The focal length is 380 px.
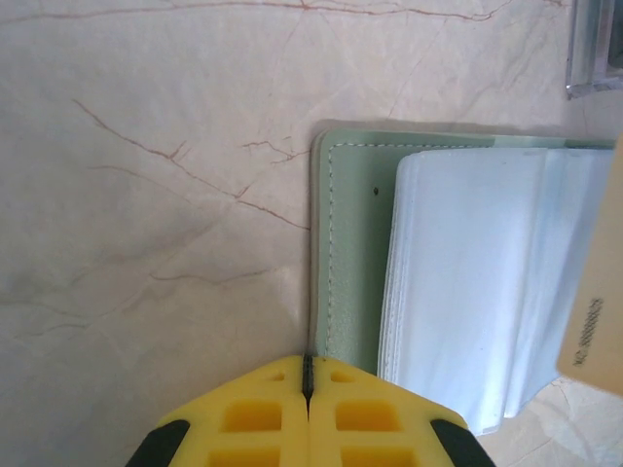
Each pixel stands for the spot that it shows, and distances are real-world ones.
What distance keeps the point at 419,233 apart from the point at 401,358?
3.5 centimetres

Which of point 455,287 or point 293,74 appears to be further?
point 455,287

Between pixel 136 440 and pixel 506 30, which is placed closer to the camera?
pixel 136 440

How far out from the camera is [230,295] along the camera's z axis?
7.9 centimetres

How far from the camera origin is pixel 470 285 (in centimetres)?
11.5

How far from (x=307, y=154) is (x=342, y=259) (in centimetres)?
2.6

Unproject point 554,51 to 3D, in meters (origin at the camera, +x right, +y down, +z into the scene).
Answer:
(0.081, -0.060, 0.123)

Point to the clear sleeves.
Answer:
[467, 282]

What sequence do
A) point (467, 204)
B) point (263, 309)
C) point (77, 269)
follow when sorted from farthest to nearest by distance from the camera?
point (467, 204)
point (263, 309)
point (77, 269)

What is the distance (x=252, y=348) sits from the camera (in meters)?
0.085

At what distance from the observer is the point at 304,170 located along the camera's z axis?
8.2 centimetres

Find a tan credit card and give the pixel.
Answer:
[594, 322]

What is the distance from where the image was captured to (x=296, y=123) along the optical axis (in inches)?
3.10

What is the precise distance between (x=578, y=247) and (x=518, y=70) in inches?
3.45

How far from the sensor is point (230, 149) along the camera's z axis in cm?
7.2

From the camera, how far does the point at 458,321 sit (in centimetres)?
11.5

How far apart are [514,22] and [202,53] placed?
94mm

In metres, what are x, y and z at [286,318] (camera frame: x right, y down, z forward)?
(-0.004, 0.019, 0.088)

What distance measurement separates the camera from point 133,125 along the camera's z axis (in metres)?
0.063
